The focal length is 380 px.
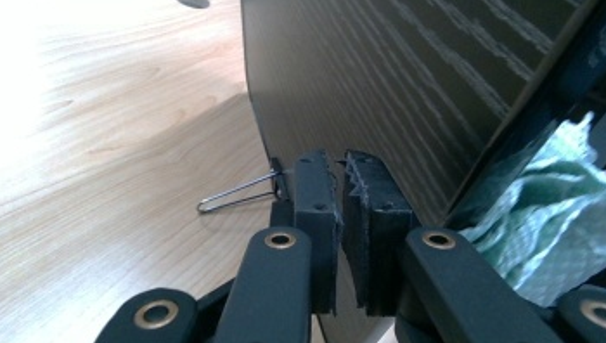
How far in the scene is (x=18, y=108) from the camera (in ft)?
0.97

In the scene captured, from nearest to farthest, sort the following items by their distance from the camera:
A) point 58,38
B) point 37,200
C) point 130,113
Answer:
point 37,200 < point 130,113 < point 58,38

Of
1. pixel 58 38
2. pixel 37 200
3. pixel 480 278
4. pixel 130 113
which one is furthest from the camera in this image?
pixel 58 38

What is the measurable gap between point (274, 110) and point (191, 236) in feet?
0.39

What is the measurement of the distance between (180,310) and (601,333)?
0.06 meters

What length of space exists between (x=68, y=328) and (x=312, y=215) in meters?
0.21

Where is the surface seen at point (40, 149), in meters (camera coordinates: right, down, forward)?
(-0.198, -0.016, 0.280)

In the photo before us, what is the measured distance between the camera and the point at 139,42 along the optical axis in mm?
409

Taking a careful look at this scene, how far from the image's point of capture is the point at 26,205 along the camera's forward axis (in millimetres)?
249

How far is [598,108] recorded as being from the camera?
141 mm

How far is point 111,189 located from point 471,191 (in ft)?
0.88

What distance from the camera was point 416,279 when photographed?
0.07 meters

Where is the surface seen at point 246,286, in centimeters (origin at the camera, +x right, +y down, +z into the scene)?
(-0.9, 1.9, 6.1)

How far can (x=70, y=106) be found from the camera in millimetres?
316

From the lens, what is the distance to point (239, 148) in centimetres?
35.6

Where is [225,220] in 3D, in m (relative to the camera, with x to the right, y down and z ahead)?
(-0.061, 0.039, 0.298)

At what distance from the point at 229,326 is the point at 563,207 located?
0.383 ft

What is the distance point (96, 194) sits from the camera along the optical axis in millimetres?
272

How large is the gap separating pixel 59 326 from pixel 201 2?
17.38 inches

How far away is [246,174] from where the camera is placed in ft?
1.11

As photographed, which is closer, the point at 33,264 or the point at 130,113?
the point at 33,264

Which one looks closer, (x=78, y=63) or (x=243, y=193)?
(x=243, y=193)

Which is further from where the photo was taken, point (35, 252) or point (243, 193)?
point (243, 193)
